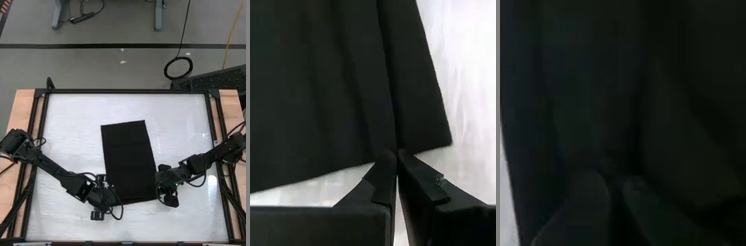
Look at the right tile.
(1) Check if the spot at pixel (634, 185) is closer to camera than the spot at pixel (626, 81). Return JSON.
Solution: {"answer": true}
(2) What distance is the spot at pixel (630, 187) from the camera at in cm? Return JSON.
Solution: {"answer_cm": 10.1}
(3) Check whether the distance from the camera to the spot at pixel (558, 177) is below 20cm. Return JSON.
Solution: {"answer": true}
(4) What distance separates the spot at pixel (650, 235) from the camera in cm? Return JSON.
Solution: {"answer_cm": 8.2}
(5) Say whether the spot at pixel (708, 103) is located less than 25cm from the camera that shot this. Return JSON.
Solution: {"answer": true}
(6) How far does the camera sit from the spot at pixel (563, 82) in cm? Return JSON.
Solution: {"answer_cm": 12.7}
